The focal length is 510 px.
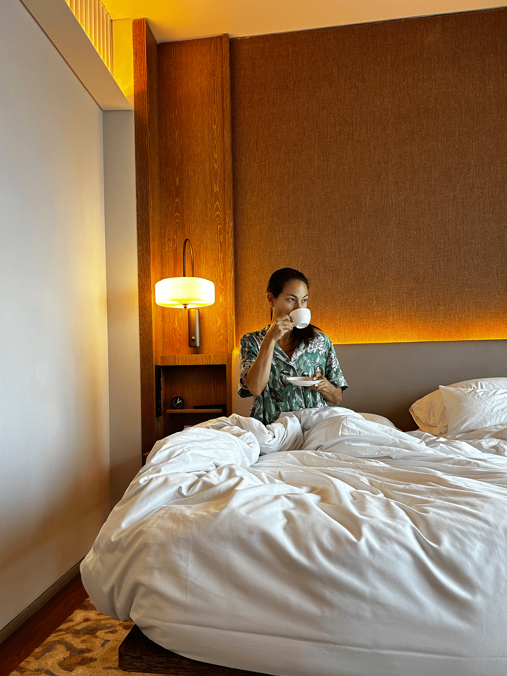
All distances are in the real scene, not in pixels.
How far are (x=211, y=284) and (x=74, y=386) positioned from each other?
980 mm

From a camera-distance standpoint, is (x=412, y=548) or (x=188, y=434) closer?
(x=412, y=548)

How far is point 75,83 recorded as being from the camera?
2629 mm

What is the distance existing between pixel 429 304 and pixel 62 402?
217cm

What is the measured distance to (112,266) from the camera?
9.80 feet

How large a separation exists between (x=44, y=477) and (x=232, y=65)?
2787 mm

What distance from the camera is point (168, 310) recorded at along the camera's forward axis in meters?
3.32

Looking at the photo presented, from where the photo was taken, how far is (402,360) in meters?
2.88

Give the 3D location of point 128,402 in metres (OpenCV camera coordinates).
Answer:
(-0.73, 0.38, 2.95)

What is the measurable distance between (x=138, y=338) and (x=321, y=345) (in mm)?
1108

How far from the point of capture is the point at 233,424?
1789 millimetres

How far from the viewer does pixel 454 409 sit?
2.43 m

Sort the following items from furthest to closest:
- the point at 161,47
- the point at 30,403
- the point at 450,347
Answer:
1. the point at 161,47
2. the point at 450,347
3. the point at 30,403

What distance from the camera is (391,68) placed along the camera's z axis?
10.6 ft

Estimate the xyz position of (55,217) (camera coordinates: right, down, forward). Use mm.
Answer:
(-910, -553, 2332)

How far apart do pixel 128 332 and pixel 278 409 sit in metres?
1.11

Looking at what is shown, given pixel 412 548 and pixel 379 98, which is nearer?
pixel 412 548

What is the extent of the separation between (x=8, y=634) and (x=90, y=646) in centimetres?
35

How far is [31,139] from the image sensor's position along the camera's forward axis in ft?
7.01

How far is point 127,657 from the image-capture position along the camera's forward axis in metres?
0.95

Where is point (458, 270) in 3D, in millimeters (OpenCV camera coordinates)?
(1257, -415, 3109)

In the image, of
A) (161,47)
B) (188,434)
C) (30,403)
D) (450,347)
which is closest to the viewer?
(188,434)

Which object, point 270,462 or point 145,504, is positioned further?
point 270,462
